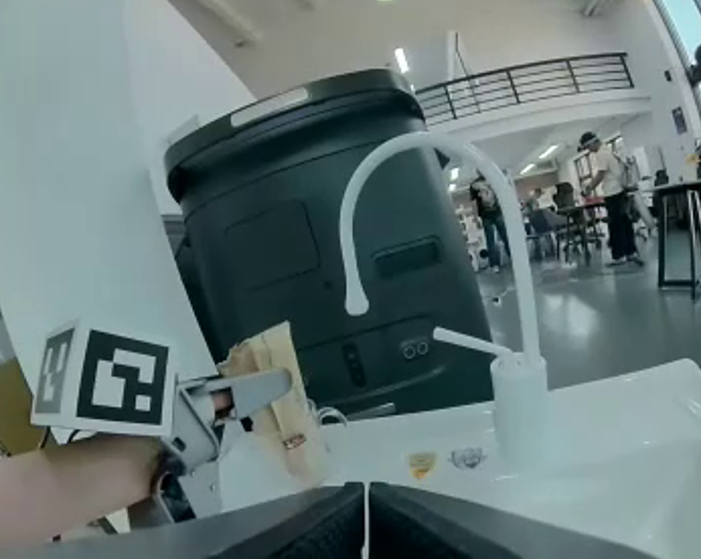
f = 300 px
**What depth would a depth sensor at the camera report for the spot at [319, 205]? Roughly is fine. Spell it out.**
five hundred twenty-two millimetres

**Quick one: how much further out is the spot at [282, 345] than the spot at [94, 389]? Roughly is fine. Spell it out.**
one hundred sixty-seven millimetres

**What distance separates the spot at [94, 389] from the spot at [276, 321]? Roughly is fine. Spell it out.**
four hundred eleven millimetres

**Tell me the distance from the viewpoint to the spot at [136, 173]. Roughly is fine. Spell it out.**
four hundred sixty-nine millimetres

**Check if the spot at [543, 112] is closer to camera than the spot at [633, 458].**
no

